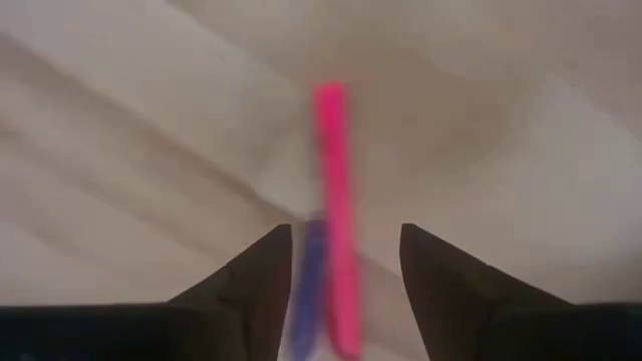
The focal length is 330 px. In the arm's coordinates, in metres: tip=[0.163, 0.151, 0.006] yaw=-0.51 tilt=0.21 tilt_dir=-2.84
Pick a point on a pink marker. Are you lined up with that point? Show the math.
Pink marker: at (333, 205)
Spot straight below the gripper: (354, 197)
Gap right in the image ≈ -0.008 m
Gap up in the image ≈ -0.004 m
Image right, in the arm's axes = (cos(yaw), sin(yaw)) = (cos(-0.51), sin(-0.51)) = (0.873, -0.488)
Image up, in the arm's axes = (-sin(yaw), cos(yaw)) = (0.488, 0.873)
Move = gap right × image right + gap up × image up = -0.008 × (0.873, -0.488) + (-0.004) × (0.488, 0.873) = (-0.009, 0.000) m
Goal = tip + move = (0.163, 0.151) + (-0.009, 0.000) = (0.154, 0.151) m
Length of the move = √((-0.009)² + 0.000²) = 0.009 m
Lined up (within 0.02 m)? 0.009 < 0.02, so yes
